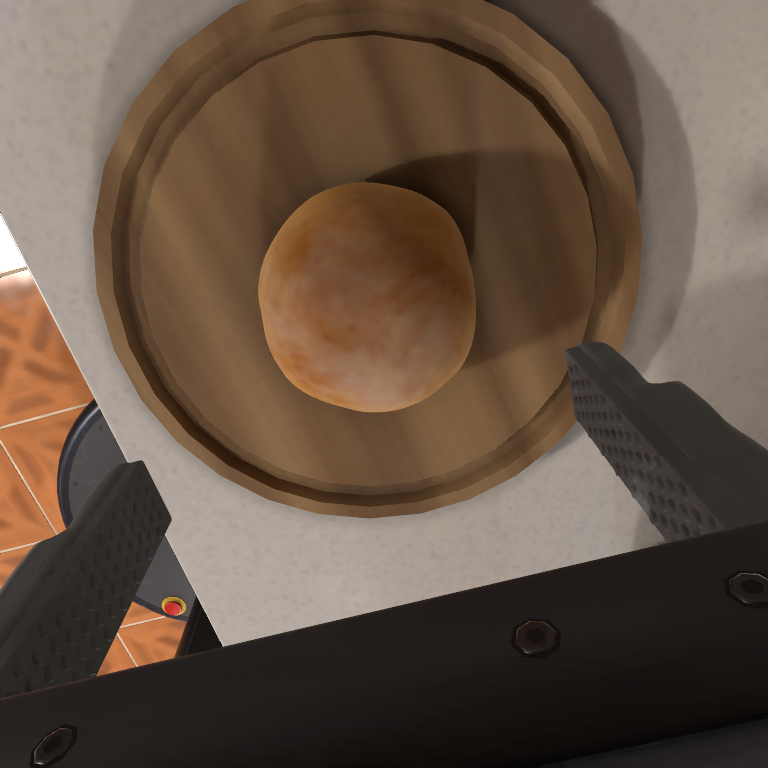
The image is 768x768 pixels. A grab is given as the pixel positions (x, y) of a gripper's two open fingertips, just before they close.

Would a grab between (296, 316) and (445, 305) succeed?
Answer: No

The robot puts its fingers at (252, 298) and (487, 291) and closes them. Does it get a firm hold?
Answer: Yes

